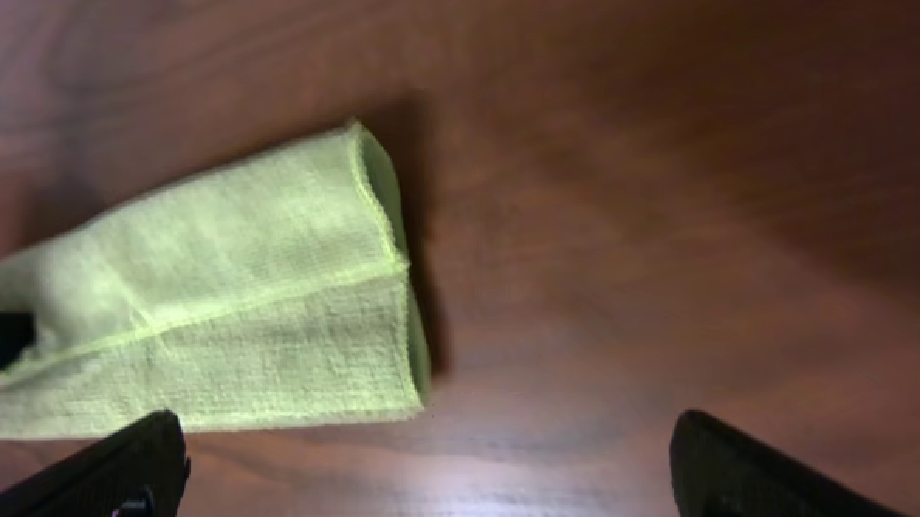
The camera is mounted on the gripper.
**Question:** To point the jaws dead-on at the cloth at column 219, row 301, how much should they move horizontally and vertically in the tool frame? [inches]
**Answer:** Left by 3.5 inches and down by 1.4 inches.

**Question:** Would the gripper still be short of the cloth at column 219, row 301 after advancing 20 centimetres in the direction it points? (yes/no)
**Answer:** No.

